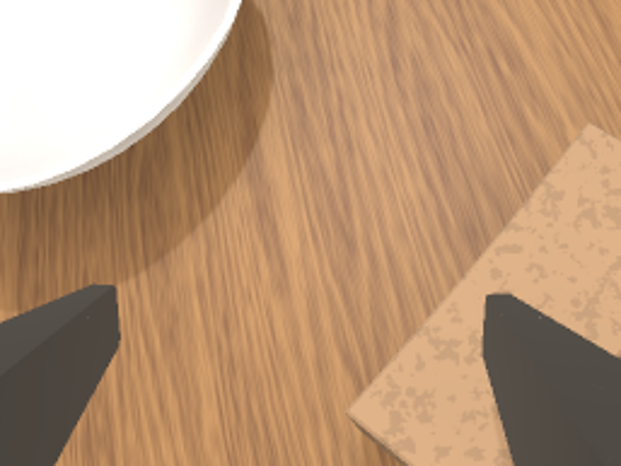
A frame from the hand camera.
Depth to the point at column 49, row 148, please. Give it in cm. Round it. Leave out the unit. 25
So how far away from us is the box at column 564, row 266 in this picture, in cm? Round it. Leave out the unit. 17
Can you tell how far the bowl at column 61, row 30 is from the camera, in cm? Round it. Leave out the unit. 27
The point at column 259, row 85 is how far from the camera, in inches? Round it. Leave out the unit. 10
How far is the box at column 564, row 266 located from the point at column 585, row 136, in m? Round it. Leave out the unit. 0.04
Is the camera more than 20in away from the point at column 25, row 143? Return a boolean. false
